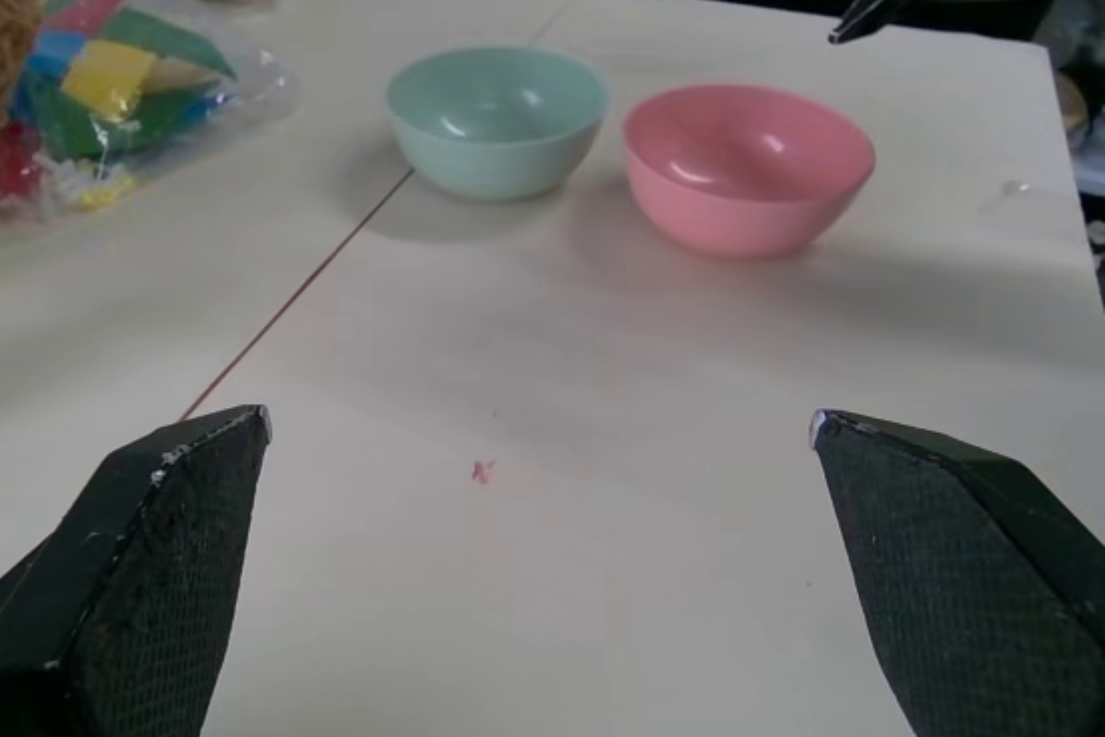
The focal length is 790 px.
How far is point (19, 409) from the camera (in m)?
0.32
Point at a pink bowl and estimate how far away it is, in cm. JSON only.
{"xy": [749, 163], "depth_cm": 43.6}
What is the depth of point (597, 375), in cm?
34.0
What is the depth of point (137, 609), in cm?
6.6
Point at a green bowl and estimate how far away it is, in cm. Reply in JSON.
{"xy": [495, 117], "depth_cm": 46.7}
